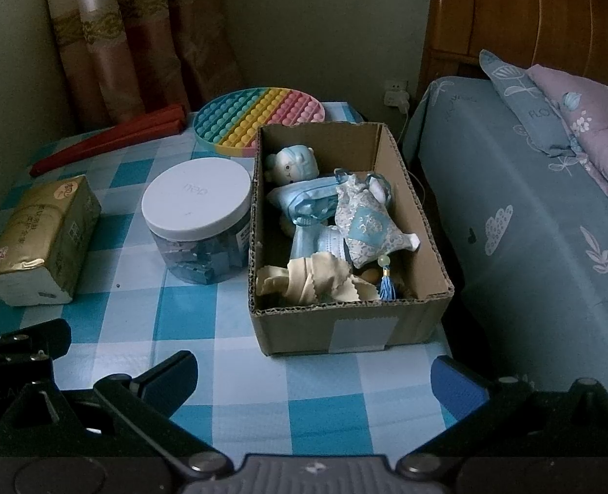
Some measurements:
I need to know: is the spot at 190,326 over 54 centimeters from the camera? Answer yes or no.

No

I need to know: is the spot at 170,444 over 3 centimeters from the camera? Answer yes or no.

Yes

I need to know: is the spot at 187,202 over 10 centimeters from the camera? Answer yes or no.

Yes

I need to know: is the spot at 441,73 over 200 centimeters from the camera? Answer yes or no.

No

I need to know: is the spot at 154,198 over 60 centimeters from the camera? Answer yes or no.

No

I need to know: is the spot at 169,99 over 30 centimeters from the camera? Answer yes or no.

Yes

